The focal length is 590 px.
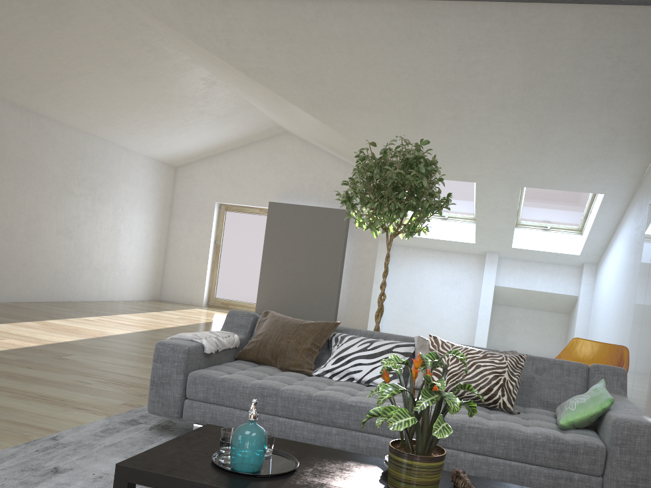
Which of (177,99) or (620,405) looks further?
(177,99)

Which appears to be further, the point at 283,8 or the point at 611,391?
the point at 283,8

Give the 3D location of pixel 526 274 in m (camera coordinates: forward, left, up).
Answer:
(9.64, -3.35, -0.51)

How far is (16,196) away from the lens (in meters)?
8.87

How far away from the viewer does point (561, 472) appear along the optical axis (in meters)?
2.55

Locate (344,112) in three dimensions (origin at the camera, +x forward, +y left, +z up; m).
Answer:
(7.29, -0.23, 1.58)

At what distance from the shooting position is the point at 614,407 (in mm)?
2733

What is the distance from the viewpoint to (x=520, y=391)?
329 centimetres

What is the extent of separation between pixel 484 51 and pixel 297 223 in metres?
6.17

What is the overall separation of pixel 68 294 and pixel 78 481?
26.7 ft

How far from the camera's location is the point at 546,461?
256 cm

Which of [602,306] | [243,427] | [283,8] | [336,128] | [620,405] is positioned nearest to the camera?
[243,427]

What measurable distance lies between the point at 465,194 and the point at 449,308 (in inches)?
82.0

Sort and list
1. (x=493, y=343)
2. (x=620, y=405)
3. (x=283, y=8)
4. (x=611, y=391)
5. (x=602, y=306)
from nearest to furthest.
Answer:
(x=620, y=405) < (x=611, y=391) < (x=283, y=8) < (x=602, y=306) < (x=493, y=343)

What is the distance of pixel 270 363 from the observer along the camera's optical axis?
3.55 meters

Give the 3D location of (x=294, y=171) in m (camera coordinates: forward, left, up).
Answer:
(11.91, 0.59, 1.43)

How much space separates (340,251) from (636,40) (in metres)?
6.70

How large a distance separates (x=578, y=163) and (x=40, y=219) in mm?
7699

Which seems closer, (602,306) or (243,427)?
(243,427)

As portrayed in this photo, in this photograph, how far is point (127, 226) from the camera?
11.3 m

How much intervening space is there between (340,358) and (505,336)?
781 centimetres

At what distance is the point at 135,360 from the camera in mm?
5433

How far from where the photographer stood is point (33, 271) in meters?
9.26
